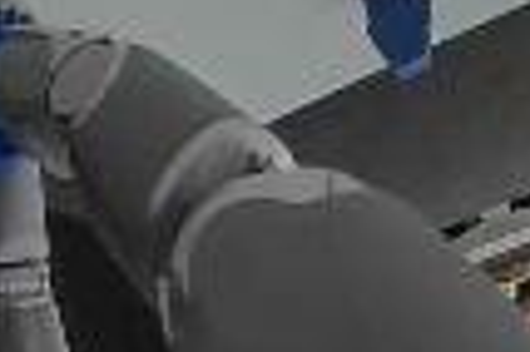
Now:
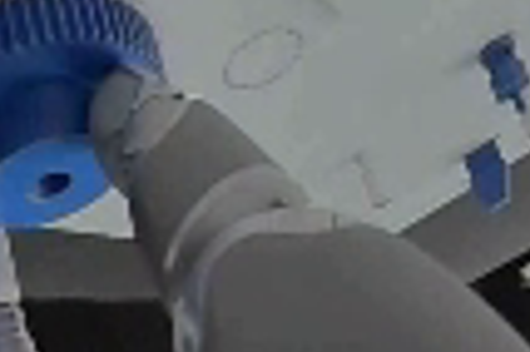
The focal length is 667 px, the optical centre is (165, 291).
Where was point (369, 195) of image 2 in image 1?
out of view
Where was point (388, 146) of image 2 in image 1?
out of view
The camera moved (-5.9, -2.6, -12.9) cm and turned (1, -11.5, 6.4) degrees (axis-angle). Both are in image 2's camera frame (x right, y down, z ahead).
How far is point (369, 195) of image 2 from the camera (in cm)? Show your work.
Match in image 1: out of view, so can't triangulate
Depth by eye ≈ 29.5 cm
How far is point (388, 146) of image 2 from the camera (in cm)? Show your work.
Match in image 1: out of view, so can't triangulate
Depth by eye ≈ 25.4 cm
